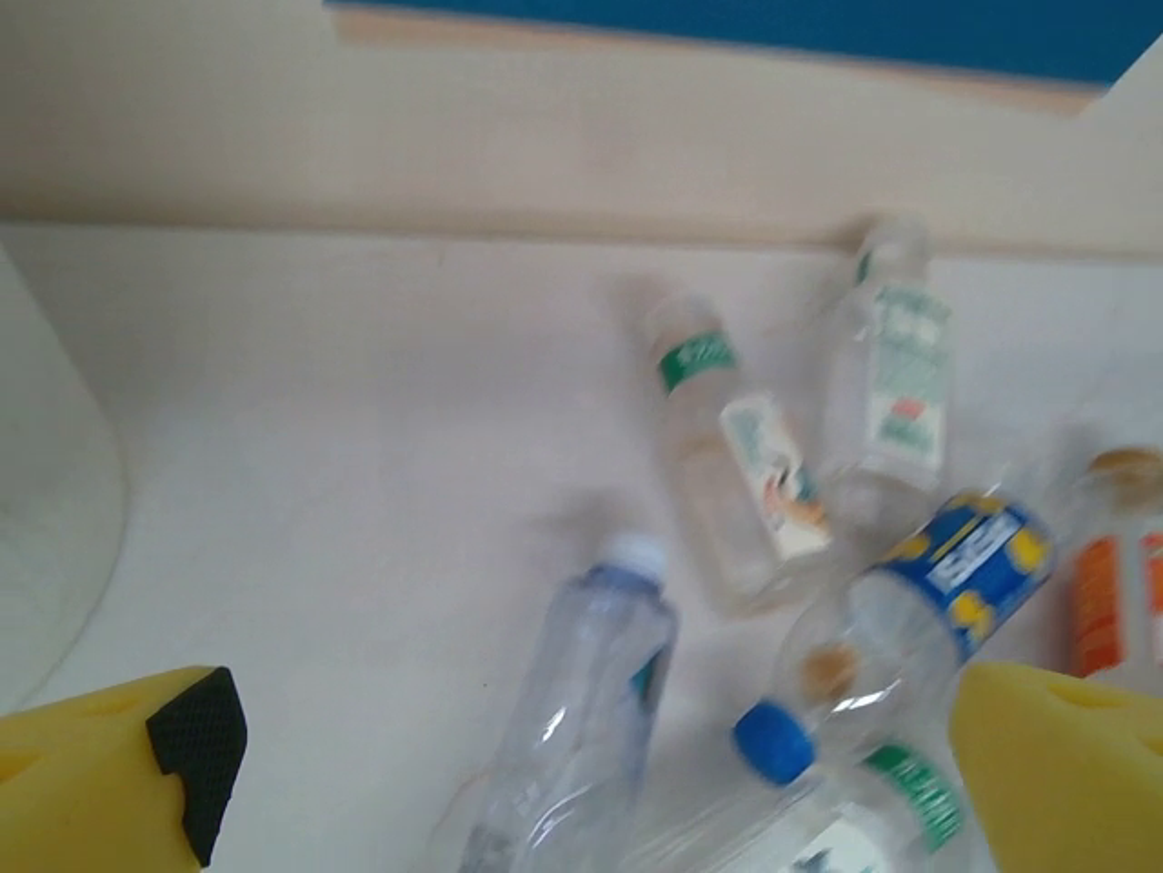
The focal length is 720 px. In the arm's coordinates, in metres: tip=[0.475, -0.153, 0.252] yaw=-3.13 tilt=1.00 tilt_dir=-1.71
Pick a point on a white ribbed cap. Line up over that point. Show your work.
White ribbed cap: pixel (631, 550)
Where the gripper would land: (478, 802)
Offset right in the image ≈ 0.058 m
Offset up in the image ≈ 0.096 m
Image right, in the arm's axes = (cos(yaw), sin(yaw)) = (cos(-3.13), sin(-3.13)) = (-1.000, -0.012)
Image up, in the arm's axes = (-sin(yaw), cos(yaw)) = (0.012, -1.000)
Move = offset right * image right + offset up * image up = 0.058 * (-1.000, -0.012) + 0.096 * (0.012, -1.000) = (-0.057, -0.097) m
Target = tip + move = (0.475, -0.153) + (-0.057, -0.097) = (0.418, -0.250) m
Length of the move = sqrt((-0.057)^2 + (-0.097)^2) = 0.113 m
Already lined up (within 0.02 m)? 0.113 >= 0.02, so no
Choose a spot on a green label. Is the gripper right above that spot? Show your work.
Green label: pixel (911, 773)
Where the gripper would land: (478, 802)
Offset right in the image ≈ 0.170 m
Offset up in the image ≈ 0.009 m
Image right, in the arm's axes = (cos(yaw), sin(yaw)) = (cos(-3.13), sin(-3.13)) = (-1.000, -0.012)
Image up, in the arm's axes = (-sin(yaw), cos(yaw)) = (0.012, -1.000)
Move = offset right * image right + offset up * image up = 0.170 * (-1.000, -0.012) + 0.009 * (0.012, -1.000) = (-0.170, -0.011) m
Target = tip + move = (0.475, -0.153) + (-0.170, -0.011) = (0.305, -0.164) m
Length of the move = sqrt((-0.170)^2 + (-0.011)^2) = 0.170 m
Lined up (within 0.02 m)? 0.170 >= 0.02, so no
